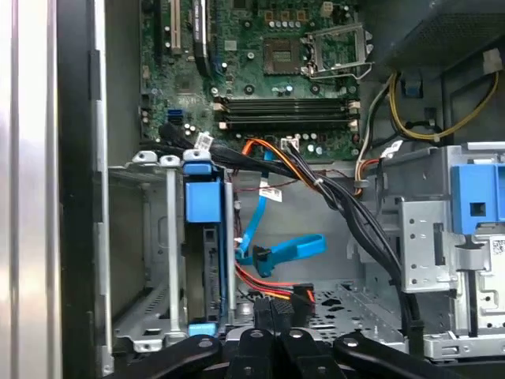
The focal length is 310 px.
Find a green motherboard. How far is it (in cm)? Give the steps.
Pixel: (226, 67)
Edge pixels: (141, 80), (356, 80)
Apparent size = 356 - 141 = 215 px
Actual size ≈ 24.0 cm
Depth = focal length · actual size / apparent size = 310 · 24.0 / 215 = 34.6 cm
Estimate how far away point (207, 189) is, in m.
0.206
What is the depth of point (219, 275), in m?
0.214
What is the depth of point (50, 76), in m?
0.361
